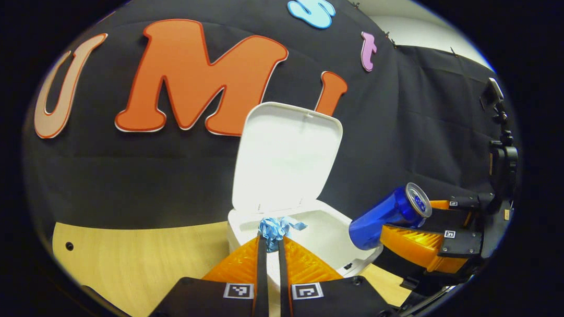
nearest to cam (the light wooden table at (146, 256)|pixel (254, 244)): pixel (254, 244)
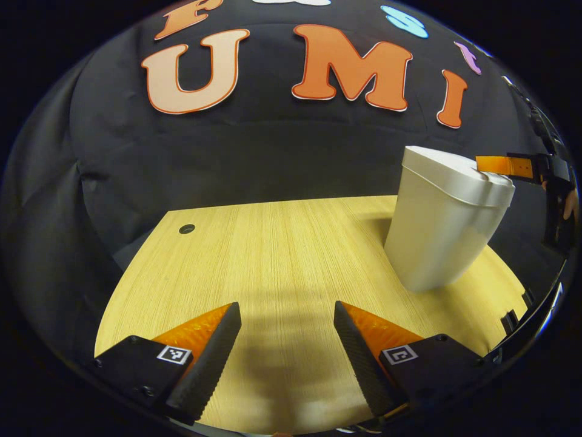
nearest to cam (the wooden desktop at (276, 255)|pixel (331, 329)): pixel (331, 329)
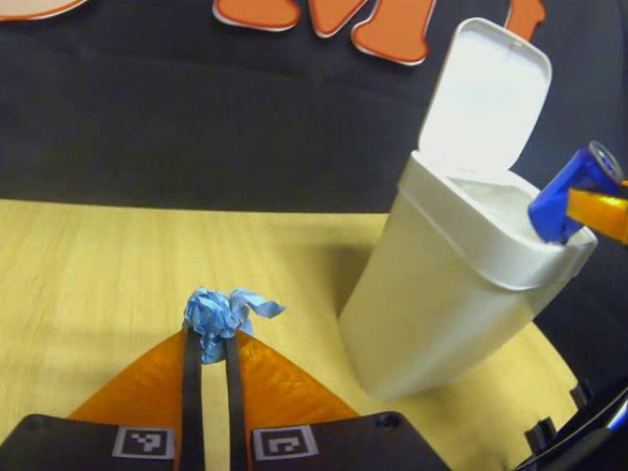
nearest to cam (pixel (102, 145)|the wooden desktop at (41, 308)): wooden desktop at (41, 308)
